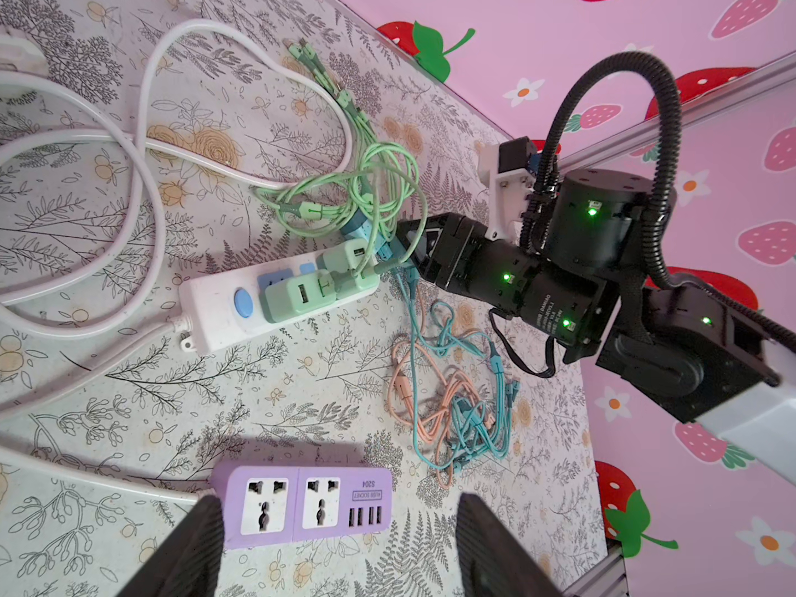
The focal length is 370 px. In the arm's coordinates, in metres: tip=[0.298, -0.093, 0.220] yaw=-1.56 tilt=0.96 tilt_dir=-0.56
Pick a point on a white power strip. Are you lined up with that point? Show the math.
White power strip: at (214, 322)
Where the gripper would land, going straight down: (160, 450)
Offset right in the picture ~ 0.018 m
Offset up in the picture ~ 0.080 m
Picture right, in the arm's axes = (cos(yaw), sin(yaw)) = (cos(-1.56), sin(-1.56)) = (0.011, -1.000)
Picture up, in the arm's axes = (-sin(yaw), cos(yaw)) = (1.000, 0.011)
Move = offset right * picture right + offset up * picture up = 0.018 * (0.011, -1.000) + 0.080 * (1.000, 0.011) = (0.080, -0.017) m
Target = tip + move = (0.298, -0.093) + (0.080, -0.017) = (0.378, -0.110) m
Length of the move = sqrt(0.080**2 + (-0.017)**2) = 0.082 m
Lined up (within 0.02 m)? 0.082 >= 0.02, so no
